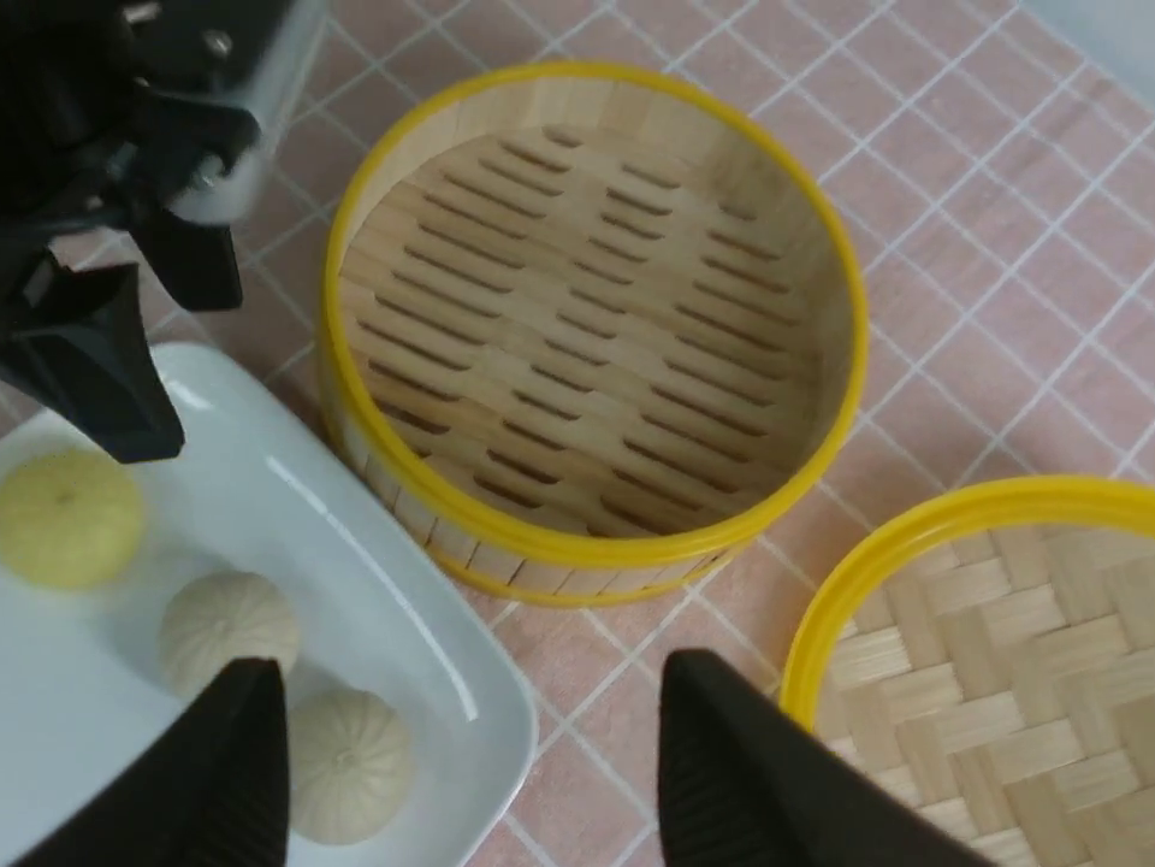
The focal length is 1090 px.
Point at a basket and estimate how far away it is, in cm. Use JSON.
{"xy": [592, 341], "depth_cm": 47.8}
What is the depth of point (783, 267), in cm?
49.1
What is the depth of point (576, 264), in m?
0.495
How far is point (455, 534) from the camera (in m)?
0.413
